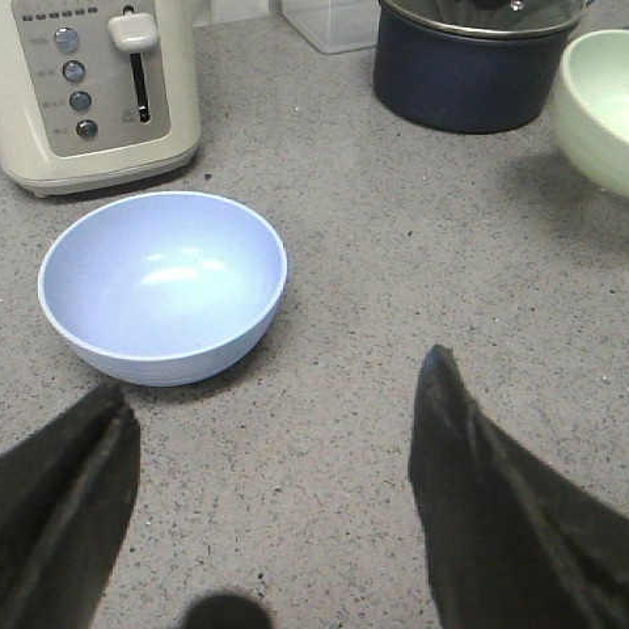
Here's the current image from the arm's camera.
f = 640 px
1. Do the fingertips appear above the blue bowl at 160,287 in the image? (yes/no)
no
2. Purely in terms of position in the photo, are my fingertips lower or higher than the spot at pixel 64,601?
higher
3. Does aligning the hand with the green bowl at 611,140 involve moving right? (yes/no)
yes
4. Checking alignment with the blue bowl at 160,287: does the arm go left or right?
left
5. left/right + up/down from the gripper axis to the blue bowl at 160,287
left by 7.5 cm / down by 6.8 cm
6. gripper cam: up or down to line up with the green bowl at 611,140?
up
